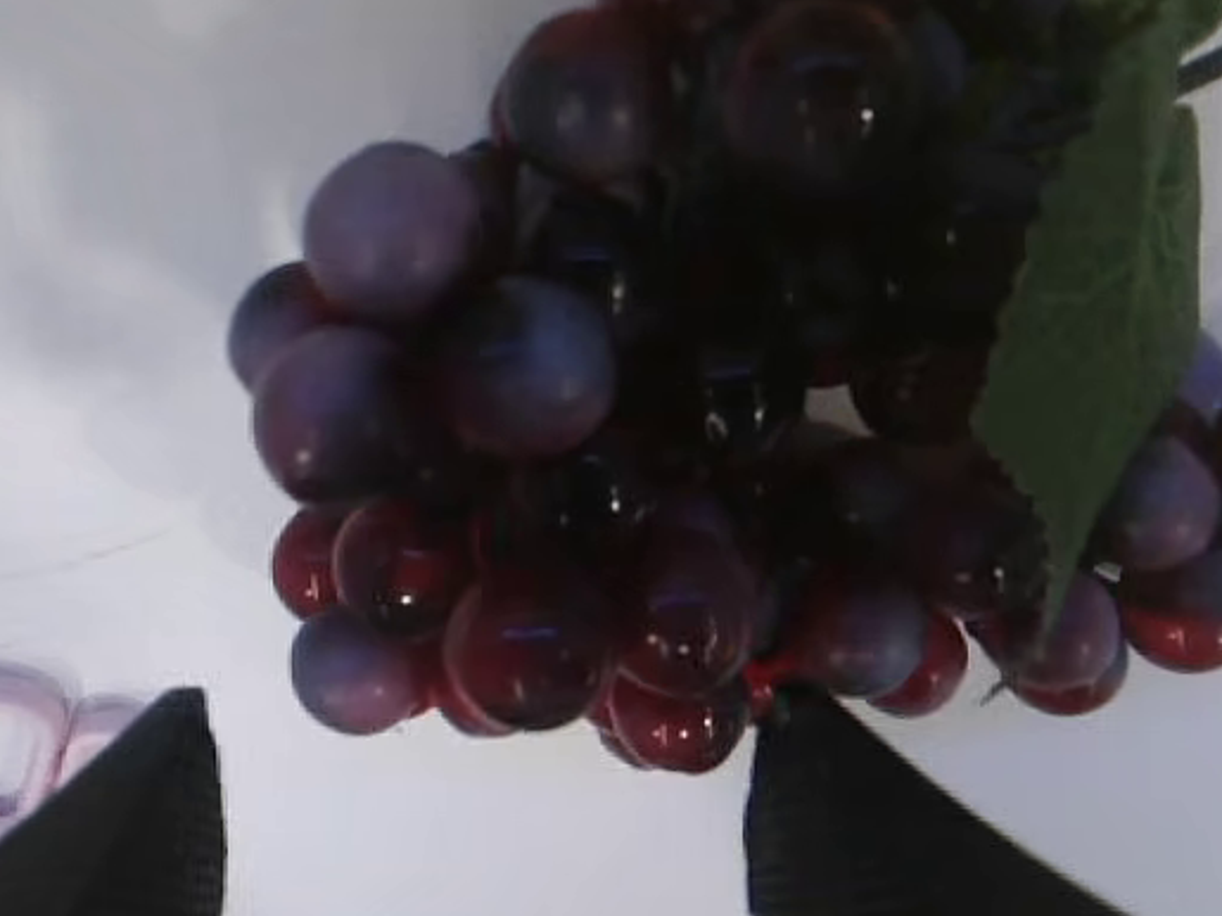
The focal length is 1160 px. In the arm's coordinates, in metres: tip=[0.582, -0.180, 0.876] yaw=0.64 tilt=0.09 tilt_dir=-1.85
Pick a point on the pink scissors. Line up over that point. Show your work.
Pink scissors: at (67, 732)
Where the gripper would land: (481, 695)
Gap right in the picture ≈ -0.079 m
Gap up in the picture ≈ -0.064 m
Picture right, in the arm's axes = (cos(yaw), sin(yaw)) = (cos(0.64), sin(0.64)) = (0.802, 0.597)
Picture up, in the arm's axes = (-sin(yaw), cos(yaw)) = (-0.597, 0.802)
Move = gap right × picture right + gap up × picture up = -0.079 × (0.802, 0.597) + (-0.064) × (-0.597, 0.802) = (-0.025, -0.098) m
New position = tip + move = (0.582, -0.180) + (-0.025, -0.098) = (0.557, -0.278) m
Distance to move = √((-0.025)² + (-0.098)²) = 0.101 m
Already lined up (within 0.02 m)? 0.101 ≥ 0.02, so no
